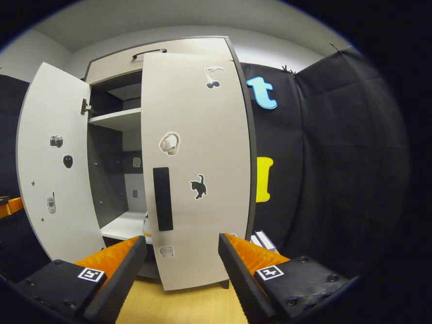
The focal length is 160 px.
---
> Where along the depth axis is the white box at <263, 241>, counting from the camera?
54 cm.
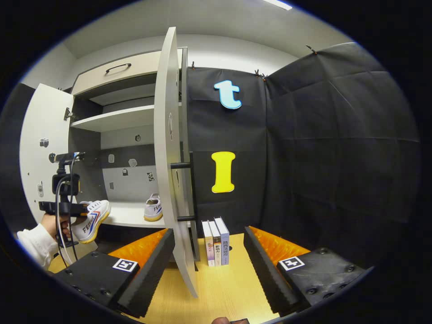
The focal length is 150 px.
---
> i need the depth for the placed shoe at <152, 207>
47 cm.
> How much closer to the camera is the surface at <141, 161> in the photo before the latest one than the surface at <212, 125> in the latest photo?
30 cm.
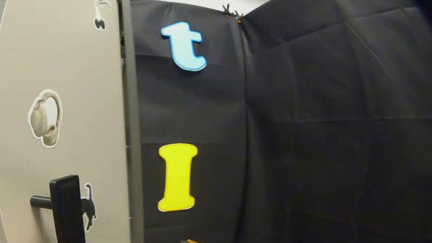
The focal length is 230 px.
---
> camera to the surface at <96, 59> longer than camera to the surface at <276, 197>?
No.
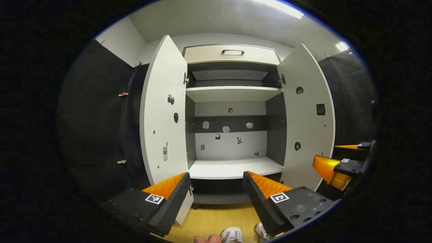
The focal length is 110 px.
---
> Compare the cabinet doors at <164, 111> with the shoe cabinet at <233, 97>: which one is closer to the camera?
The cabinet doors.
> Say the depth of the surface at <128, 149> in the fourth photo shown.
73 cm.
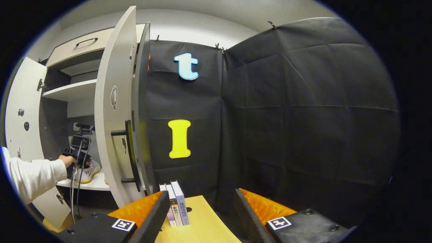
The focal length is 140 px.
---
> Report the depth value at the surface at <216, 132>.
110 cm.
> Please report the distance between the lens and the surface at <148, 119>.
84 cm.
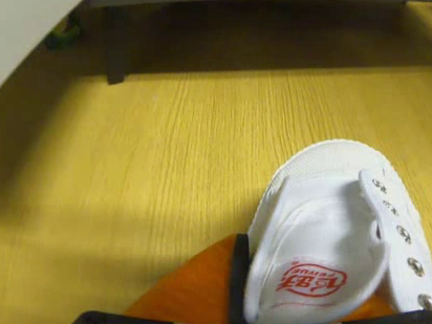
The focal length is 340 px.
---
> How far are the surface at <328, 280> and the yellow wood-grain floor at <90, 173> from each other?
25 cm.
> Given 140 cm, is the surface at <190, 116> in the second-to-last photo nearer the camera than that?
Yes.
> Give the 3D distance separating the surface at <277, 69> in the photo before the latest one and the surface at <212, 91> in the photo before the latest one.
57 cm.
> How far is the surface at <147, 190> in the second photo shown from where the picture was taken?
69 cm.
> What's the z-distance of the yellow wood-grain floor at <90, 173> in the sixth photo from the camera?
30 cm.
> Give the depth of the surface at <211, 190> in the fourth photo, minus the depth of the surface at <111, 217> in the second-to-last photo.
49 cm.
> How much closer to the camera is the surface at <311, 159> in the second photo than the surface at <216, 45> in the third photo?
42 cm.
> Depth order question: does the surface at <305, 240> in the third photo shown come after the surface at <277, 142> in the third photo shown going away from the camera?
No.
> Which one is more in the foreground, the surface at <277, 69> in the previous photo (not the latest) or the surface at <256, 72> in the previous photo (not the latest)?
The surface at <277, 69> in the previous photo (not the latest).
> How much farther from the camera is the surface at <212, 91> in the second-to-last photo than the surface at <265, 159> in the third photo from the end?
48 cm.
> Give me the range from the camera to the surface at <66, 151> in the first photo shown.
26 cm.
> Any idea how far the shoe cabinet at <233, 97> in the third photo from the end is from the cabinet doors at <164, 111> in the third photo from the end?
45 cm.
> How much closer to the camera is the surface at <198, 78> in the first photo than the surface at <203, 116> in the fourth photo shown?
37 cm.
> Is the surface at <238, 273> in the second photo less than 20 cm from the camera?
No.
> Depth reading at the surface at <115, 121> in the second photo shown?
48 cm.
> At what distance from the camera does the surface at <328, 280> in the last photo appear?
11 cm.
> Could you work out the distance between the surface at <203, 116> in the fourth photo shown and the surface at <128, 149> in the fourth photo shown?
80 cm.
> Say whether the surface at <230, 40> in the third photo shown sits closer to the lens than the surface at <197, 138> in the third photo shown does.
No.
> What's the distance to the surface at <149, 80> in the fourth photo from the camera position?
19 cm.
